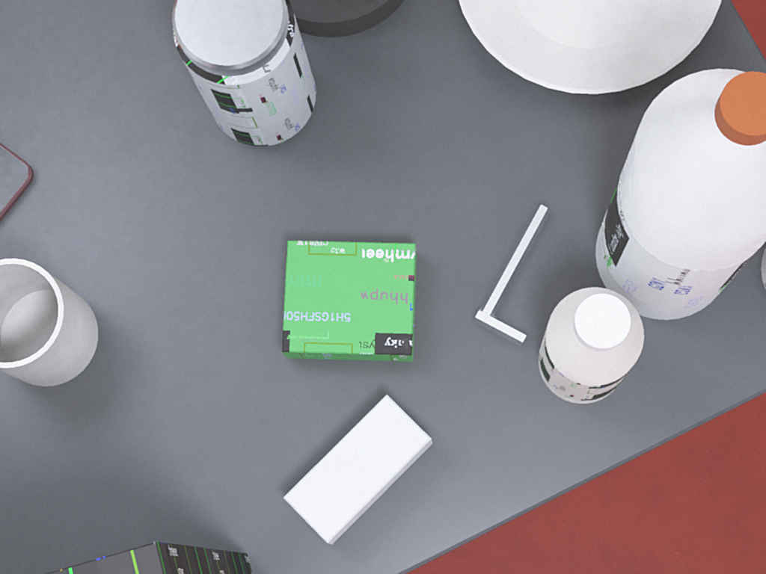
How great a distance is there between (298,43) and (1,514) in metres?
0.358

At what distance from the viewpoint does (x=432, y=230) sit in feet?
3.230

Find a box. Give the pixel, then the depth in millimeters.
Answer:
(349, 300), 949 millimeters

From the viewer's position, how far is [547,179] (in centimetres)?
98.7

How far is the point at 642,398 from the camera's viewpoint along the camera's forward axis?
3.135 ft

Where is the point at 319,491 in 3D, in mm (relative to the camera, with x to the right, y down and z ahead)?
(-39, 126, 921)

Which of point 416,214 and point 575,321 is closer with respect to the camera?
point 575,321

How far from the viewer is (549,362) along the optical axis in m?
0.887

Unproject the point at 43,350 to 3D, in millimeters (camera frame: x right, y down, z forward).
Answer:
(-203, 38, 894)

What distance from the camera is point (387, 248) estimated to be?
3.131ft

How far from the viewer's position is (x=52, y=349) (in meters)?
0.902

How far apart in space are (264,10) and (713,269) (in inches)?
11.54

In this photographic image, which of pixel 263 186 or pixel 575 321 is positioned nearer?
pixel 575 321

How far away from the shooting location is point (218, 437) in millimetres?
966

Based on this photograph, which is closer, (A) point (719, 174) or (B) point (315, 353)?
(A) point (719, 174)

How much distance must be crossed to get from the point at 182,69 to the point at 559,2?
0.259 m

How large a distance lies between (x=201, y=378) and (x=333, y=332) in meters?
0.096

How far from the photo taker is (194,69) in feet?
2.870
